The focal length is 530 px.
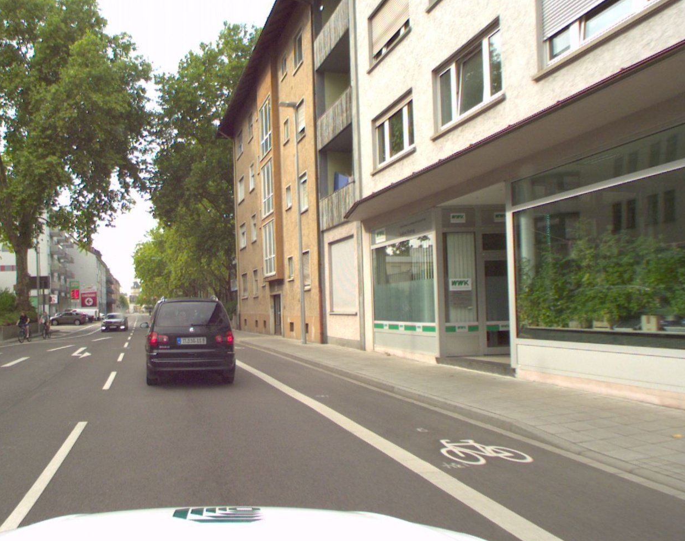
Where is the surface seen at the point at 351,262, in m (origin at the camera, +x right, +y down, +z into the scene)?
(0.07, -0.22, 17.19)

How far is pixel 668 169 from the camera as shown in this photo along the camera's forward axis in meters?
7.80

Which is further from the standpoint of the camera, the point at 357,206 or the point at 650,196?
the point at 357,206

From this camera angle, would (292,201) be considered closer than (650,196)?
No

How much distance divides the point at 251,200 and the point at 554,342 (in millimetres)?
22398

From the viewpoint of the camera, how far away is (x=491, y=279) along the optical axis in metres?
14.8

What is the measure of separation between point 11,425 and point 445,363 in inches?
345

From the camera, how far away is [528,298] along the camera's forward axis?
1017 centimetres

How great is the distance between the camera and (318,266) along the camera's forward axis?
19.5 meters

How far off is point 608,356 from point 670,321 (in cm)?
95

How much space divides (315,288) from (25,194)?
21931 mm

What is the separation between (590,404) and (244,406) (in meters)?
4.51

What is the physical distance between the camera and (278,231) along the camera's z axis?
77.7 ft

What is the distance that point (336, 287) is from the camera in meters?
18.3

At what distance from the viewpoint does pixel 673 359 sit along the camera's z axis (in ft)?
25.2

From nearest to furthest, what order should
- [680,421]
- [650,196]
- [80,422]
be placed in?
[80,422] < [680,421] < [650,196]

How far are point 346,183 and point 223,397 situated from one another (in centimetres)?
1139

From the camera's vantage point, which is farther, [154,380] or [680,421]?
[154,380]

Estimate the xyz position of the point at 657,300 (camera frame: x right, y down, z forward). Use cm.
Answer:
(380, 41, 802)

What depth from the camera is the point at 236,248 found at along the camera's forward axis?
124 ft

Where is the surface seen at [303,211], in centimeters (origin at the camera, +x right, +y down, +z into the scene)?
(-171, -224, 2095)

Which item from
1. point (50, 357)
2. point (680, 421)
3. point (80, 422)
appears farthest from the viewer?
point (50, 357)

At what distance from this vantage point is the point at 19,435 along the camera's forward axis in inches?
221
